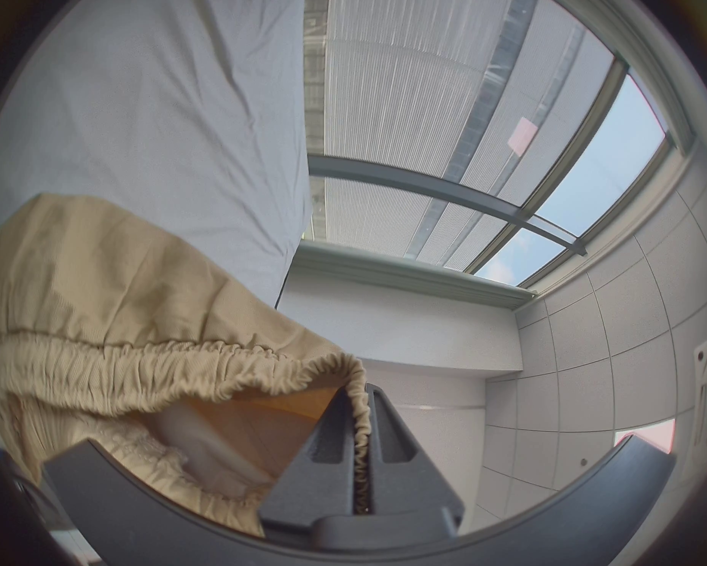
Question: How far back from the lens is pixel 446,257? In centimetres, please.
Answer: Roughly 179.1 cm.

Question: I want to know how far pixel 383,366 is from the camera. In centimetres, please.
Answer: Roughly 201.6 cm.

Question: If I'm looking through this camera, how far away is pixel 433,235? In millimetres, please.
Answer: Roughly 1554 mm.

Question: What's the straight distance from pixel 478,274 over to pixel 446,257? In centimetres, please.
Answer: Roughly 51.6 cm.

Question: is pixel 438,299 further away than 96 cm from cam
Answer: Yes.

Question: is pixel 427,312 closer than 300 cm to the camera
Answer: Yes.

